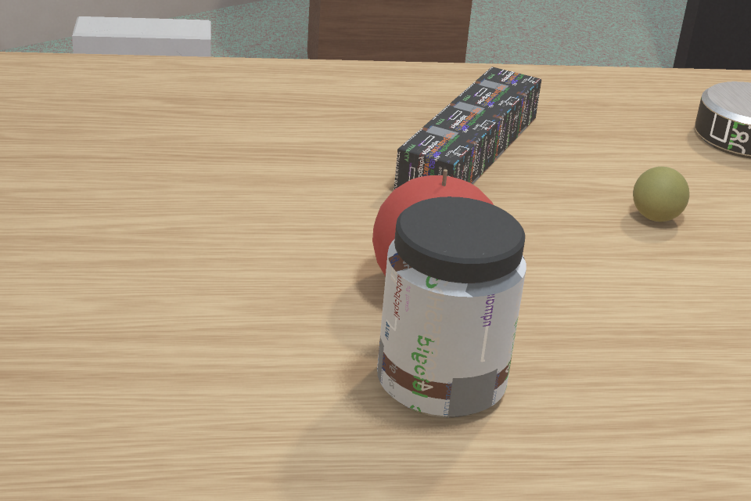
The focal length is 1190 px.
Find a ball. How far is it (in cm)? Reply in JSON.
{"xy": [661, 193], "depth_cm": 83.8}
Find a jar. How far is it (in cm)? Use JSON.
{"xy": [450, 306], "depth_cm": 60.9}
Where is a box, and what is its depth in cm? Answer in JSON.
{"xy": [472, 128], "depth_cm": 88.9}
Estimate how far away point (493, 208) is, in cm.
64.6
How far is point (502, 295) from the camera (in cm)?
61.4
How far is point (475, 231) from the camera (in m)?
0.623
